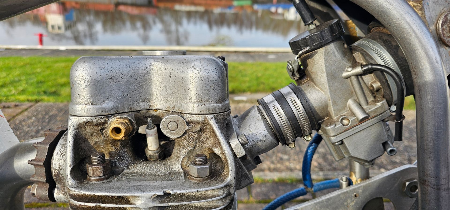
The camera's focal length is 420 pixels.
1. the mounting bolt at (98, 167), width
approx. 24 millimeters
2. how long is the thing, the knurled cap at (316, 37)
approx. 57 millimeters
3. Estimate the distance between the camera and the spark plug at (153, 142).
approx. 434 millimeters
